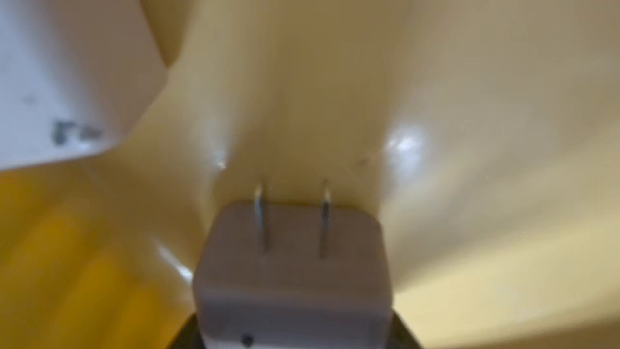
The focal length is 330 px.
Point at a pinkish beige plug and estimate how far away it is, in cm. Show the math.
Location: (290, 279)
Opposite edges: (193, 287), (391, 319)
Size in the image = √((391 − 193)² + (319 − 287)²) = 201 px
Actual size ≈ 4.3 cm
Distance from the camera = focal length × actual size / size in the image = 330 × 4.3 / 201 = 7.1 cm
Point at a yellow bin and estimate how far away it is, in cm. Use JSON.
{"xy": [534, 67], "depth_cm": 6.2}
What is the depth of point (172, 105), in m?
0.08
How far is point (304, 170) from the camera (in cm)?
8.6
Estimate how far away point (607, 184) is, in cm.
7.7
